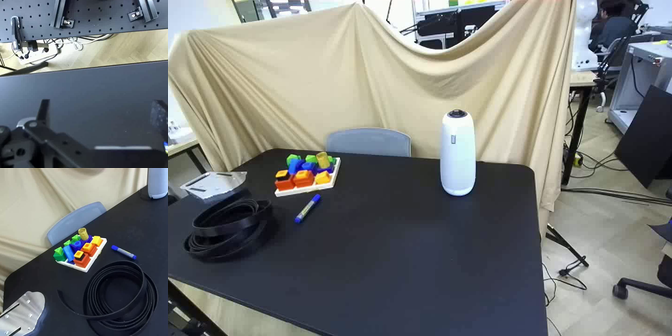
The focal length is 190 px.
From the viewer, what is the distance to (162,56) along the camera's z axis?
1.327m

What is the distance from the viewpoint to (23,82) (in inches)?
25.25

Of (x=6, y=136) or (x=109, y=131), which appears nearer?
(x=6, y=136)

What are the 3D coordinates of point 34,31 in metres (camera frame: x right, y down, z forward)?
(-0.159, -0.168, 0.594)

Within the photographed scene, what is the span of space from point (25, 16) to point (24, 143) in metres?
0.564

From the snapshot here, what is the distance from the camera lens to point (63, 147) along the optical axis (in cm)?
8.7

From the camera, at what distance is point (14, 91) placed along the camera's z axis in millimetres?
654

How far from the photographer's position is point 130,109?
59.7 centimetres

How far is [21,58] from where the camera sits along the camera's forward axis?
1498 mm

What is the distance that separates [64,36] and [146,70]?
0.865ft

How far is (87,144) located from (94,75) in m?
0.243

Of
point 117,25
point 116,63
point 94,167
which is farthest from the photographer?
point 116,63

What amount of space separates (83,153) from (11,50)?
5.172 feet

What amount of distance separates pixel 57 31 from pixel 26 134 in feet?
1.690

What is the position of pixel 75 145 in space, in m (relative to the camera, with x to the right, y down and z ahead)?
(-0.004, 0.029, 0.089)

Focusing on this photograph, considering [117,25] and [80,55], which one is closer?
[117,25]

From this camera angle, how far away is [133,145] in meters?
0.622

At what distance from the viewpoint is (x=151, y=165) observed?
3.47 inches

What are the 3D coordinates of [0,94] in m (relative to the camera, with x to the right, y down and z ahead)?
(-0.309, 0.038, 0.668)

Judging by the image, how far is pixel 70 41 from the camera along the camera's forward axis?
4.617 ft

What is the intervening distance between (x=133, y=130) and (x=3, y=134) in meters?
0.561

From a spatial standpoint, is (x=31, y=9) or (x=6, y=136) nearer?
(x=6, y=136)

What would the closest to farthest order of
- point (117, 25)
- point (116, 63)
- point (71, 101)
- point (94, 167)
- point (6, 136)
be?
point (94, 167) → point (6, 136) → point (117, 25) → point (71, 101) → point (116, 63)
